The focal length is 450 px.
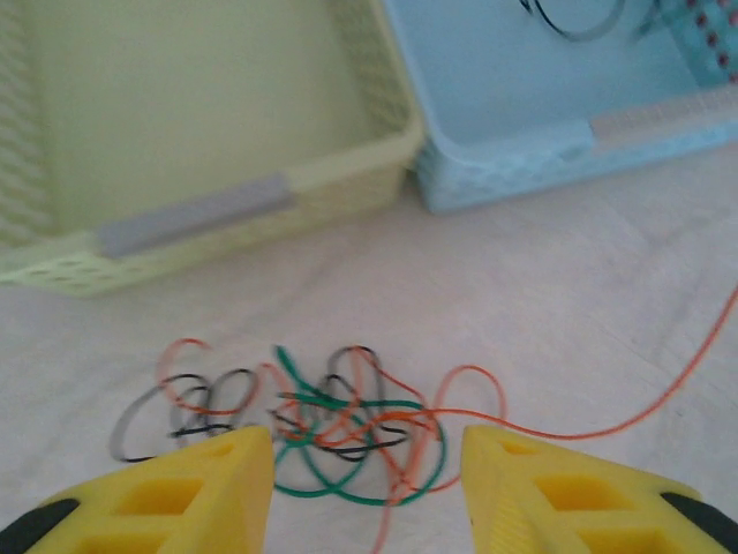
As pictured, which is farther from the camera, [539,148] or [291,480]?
[291,480]

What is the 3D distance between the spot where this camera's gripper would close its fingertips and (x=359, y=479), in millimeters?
151

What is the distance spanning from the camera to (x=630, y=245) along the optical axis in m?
0.26

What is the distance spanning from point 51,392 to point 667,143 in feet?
1.17

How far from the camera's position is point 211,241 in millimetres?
224

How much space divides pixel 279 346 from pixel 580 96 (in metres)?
0.24

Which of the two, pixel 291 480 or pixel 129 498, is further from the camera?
pixel 291 480

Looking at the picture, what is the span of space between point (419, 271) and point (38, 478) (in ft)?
0.74

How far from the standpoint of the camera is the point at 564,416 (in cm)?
23.5

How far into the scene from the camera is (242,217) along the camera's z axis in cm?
18.5

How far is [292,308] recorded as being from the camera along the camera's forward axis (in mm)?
252

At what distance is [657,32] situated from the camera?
11.51 inches

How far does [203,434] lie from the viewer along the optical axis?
0.23 meters

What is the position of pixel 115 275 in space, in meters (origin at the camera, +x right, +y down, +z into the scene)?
(-0.127, -0.002, 0.232)

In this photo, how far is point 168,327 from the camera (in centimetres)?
25.0

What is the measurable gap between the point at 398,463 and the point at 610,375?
4.80 inches

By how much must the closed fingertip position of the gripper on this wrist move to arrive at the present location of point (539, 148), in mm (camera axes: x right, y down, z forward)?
(71, -88, 89)

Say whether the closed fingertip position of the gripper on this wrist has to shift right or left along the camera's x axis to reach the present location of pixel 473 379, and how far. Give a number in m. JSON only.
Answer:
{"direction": "right", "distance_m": 0.058}

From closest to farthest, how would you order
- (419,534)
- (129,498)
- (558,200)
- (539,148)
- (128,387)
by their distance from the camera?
(129,498)
(539,148)
(419,534)
(128,387)
(558,200)

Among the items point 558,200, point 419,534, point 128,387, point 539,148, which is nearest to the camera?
point 539,148

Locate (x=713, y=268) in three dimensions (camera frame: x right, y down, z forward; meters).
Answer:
(0.199, -0.006, 0.254)

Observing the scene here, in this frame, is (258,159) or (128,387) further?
(258,159)

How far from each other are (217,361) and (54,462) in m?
0.10

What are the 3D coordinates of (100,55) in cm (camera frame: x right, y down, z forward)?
(-17.2, -14.6, 29.4)

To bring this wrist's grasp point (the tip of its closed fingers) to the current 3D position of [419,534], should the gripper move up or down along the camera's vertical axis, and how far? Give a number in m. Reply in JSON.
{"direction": "down", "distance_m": 0.091}

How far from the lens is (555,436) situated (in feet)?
0.76

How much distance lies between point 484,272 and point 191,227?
0.516 feet
